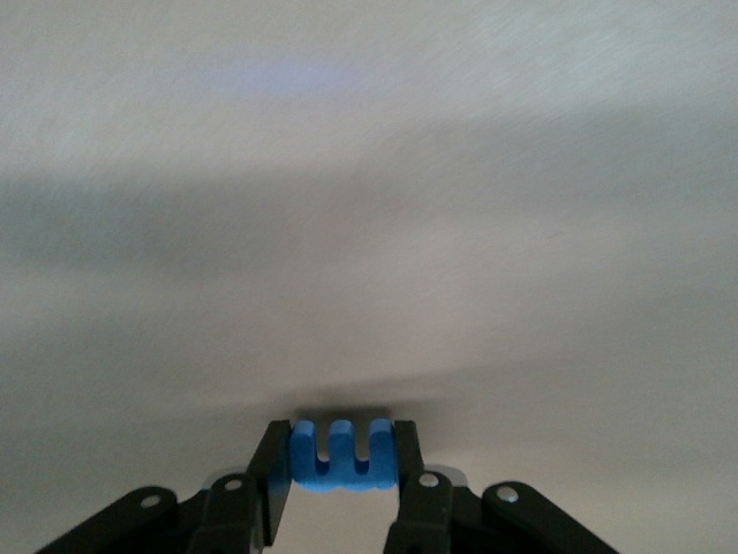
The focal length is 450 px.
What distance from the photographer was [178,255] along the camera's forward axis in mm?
146

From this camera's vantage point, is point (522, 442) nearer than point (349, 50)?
No

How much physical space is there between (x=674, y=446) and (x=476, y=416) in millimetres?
84

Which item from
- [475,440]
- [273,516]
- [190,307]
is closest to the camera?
[273,516]

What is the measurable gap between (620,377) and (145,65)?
0.193 m

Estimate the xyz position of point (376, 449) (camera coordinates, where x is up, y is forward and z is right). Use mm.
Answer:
(-56, 145, 2)

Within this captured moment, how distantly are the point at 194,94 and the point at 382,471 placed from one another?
0.131m

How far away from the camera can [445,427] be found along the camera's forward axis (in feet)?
0.559

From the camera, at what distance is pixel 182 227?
14.4cm

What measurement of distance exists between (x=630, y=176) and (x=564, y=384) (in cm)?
7.8

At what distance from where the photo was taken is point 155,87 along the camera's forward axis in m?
0.132

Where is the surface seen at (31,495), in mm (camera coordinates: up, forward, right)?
(-84, 172, -132)

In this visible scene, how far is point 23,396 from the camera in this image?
0.159 meters

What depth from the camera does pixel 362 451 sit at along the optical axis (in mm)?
171

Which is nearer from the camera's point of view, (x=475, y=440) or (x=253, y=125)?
(x=253, y=125)

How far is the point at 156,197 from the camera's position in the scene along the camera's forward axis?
0.141 meters

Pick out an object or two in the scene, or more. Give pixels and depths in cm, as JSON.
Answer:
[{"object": "blue letter", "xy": [341, 453], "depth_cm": 14.6}]

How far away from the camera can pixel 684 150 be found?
0.470 ft
